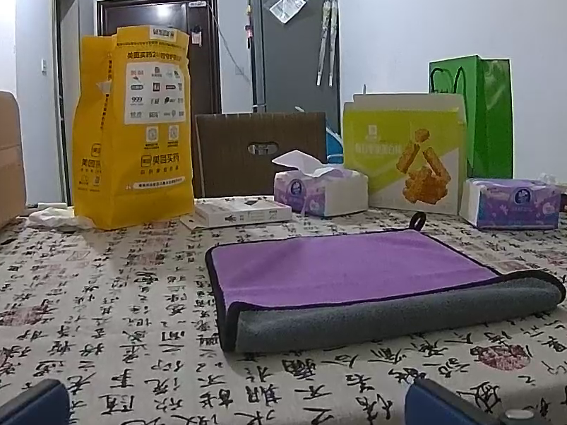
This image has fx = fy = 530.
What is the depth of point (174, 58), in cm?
76.5
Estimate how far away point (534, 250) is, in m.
0.58
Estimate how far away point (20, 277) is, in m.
0.55
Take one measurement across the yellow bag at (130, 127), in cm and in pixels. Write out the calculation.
Actual span: about 18.3 cm
Edge pixels: (73, 129), (189, 125)
Apparent span = sqrt((189 - 73)^2 + (129 - 125)^2) = 116 px
